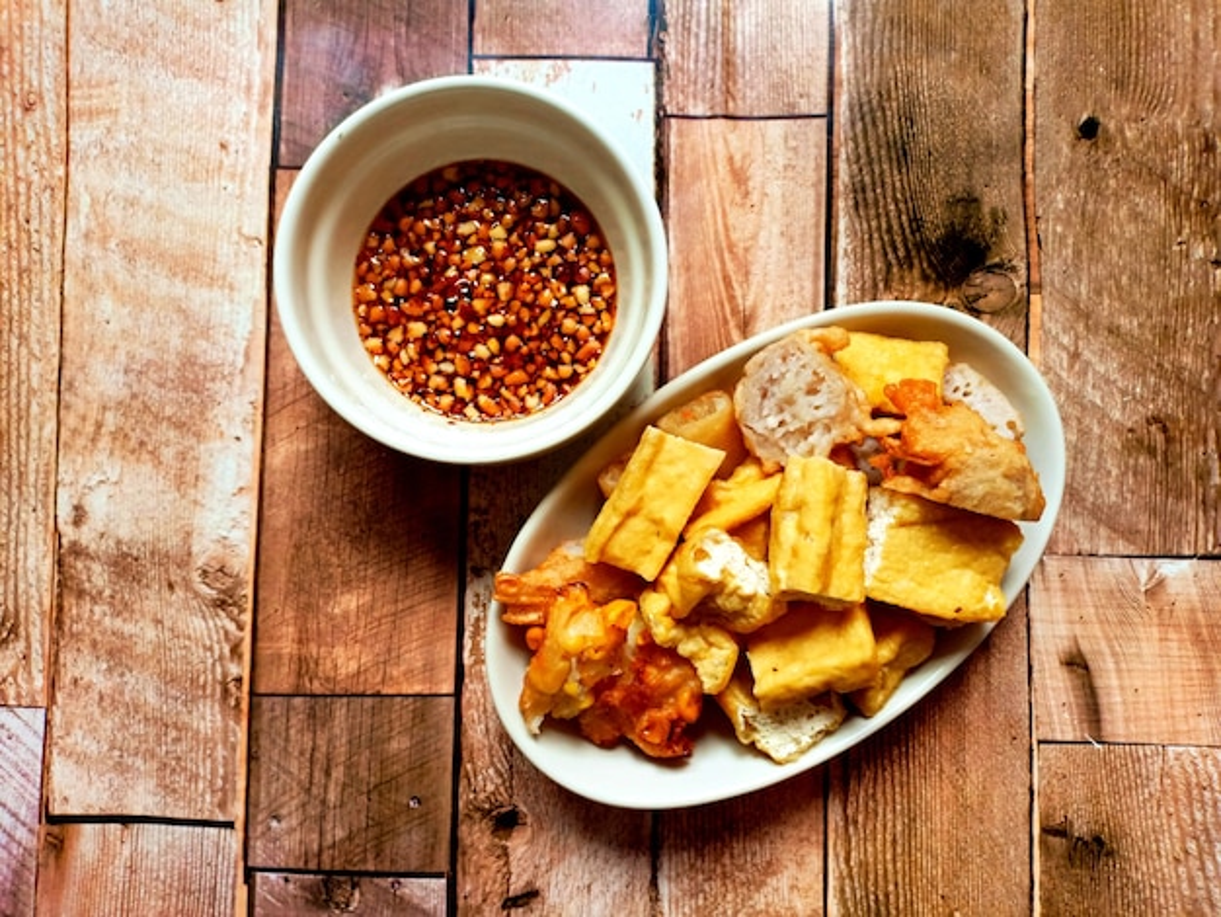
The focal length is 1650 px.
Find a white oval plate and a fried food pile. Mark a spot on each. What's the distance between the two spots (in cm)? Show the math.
White oval plate: pixel (718, 740), depth ≈ 50.1 cm
Fried food pile: pixel (781, 551), depth ≈ 46.3 cm
Gap across the image ≈ 6.2 cm
Depth gap = 50.1 - 46.3 = 3.8 cm
Distance = √(gap across the image² + depth gap²) = √(6.2² + 3.8²) = 7.3 cm
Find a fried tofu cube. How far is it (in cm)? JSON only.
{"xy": [937, 558], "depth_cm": 47.4}
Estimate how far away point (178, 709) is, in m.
0.529
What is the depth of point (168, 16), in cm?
53.1
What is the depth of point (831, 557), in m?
0.465
